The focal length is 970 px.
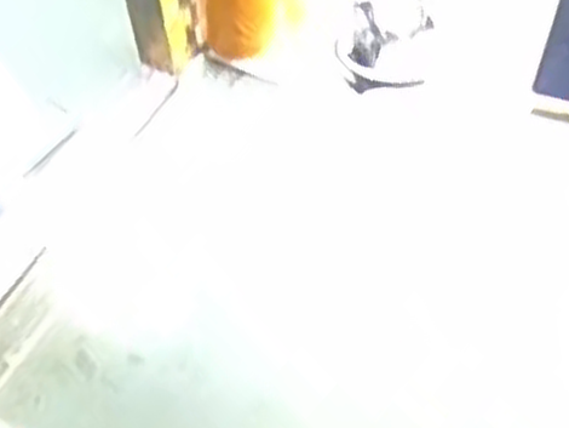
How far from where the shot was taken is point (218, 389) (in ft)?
1.833

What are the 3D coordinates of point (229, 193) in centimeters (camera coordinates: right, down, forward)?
(-3.6, -1.3, 63.0)

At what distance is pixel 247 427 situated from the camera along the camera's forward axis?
564mm

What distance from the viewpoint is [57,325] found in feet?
1.822

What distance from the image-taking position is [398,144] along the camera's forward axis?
64.0cm

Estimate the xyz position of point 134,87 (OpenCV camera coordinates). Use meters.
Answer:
(-0.103, -0.087, 0.661)

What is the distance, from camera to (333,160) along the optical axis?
2.104 feet

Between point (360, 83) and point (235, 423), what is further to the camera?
point (360, 83)

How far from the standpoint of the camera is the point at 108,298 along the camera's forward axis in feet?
1.882

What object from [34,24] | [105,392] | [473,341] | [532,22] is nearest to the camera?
[105,392]

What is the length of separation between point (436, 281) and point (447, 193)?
0.060m

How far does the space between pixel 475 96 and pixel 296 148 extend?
12.4 centimetres

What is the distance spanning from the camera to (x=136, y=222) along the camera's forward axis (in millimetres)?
608

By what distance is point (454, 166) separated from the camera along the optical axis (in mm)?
629

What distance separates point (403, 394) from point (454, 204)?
0.124m

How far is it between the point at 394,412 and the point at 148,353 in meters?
0.151

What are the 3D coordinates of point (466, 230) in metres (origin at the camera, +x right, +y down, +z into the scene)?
(0.114, 0.011, 0.613)

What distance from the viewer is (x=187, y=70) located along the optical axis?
656 mm

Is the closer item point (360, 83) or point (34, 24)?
point (360, 83)

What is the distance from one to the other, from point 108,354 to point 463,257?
0.734ft

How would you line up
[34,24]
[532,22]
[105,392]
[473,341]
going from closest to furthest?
1. [105,392]
2. [473,341]
3. [532,22]
4. [34,24]

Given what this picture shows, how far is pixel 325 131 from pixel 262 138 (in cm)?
4.2

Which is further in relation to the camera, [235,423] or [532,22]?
[532,22]
